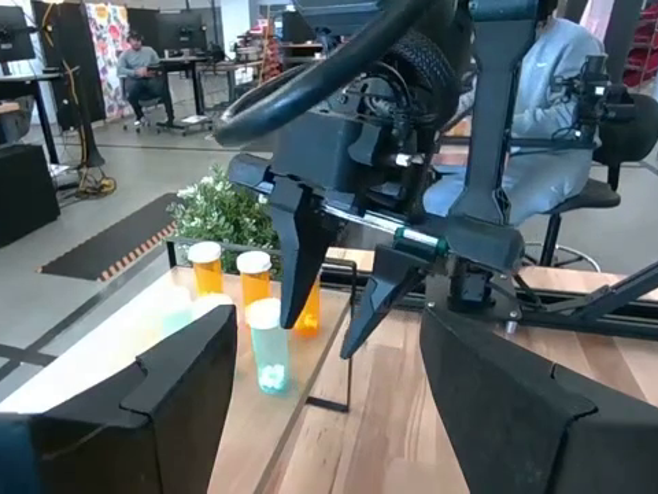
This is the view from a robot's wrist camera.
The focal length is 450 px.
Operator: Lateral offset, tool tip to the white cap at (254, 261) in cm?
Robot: 4.6 centimeters to the left, approximately.
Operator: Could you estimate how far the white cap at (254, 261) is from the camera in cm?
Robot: I'd estimate 35.9 centimeters.
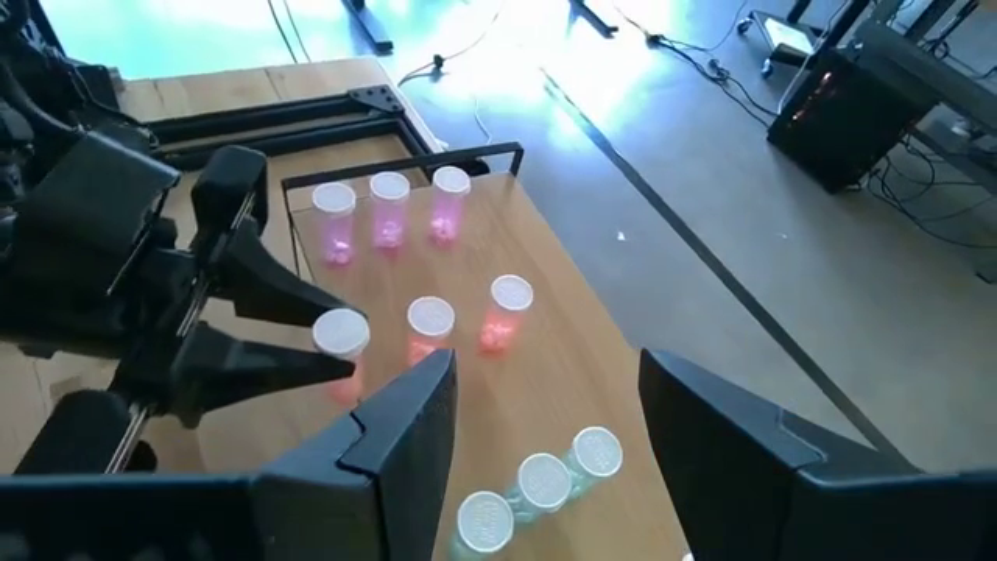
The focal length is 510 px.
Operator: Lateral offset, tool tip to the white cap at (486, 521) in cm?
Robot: 2.0 centimeters to the left, approximately.
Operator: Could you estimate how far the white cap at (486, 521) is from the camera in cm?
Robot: I'd estimate 22.7 centimeters.
